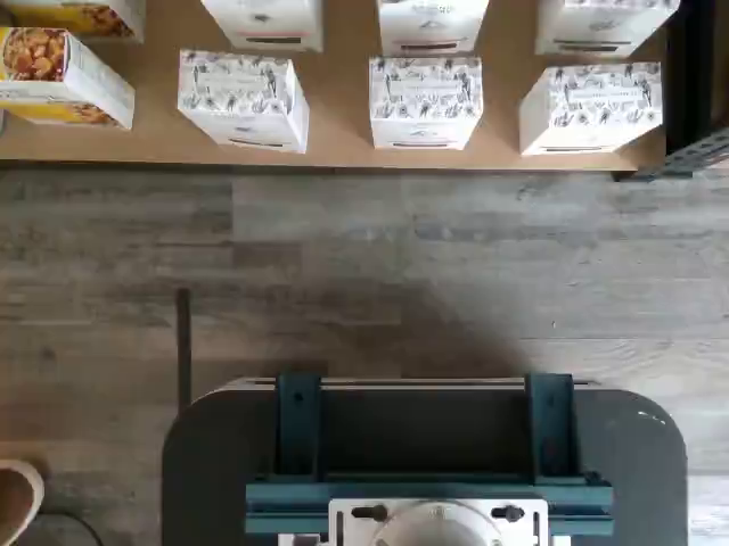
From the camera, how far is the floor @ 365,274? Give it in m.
1.001m or so.
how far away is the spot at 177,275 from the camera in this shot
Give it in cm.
About 100.9cm.
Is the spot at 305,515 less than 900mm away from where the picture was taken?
yes
